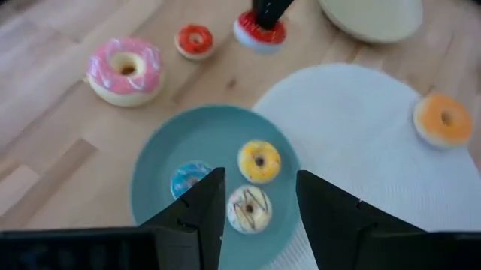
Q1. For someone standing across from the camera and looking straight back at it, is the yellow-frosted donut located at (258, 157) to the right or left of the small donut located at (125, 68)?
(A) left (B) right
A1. A

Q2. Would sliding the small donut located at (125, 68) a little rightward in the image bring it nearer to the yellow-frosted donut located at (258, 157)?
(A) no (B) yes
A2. B

